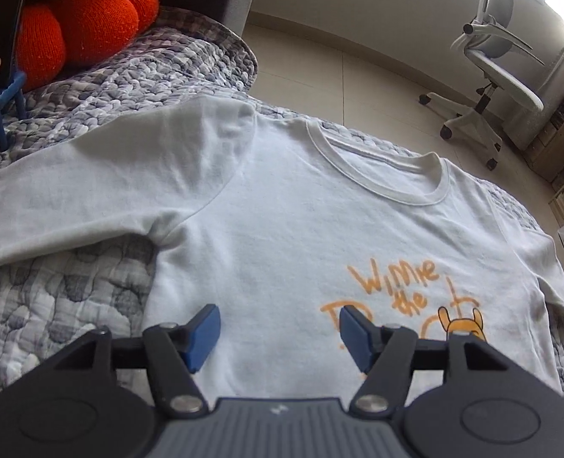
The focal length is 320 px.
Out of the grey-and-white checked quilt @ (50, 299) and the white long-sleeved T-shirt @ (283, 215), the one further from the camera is the white long-sleeved T-shirt.
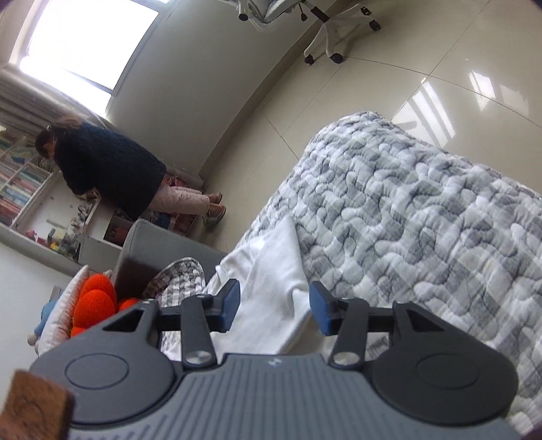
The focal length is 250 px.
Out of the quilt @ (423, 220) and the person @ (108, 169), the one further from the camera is the person.
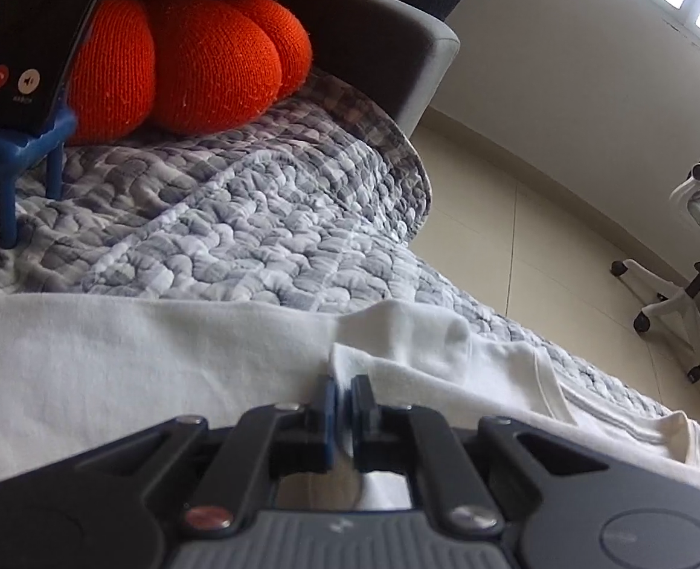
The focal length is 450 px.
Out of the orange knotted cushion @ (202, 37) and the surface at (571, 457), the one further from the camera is the orange knotted cushion @ (202, 37).
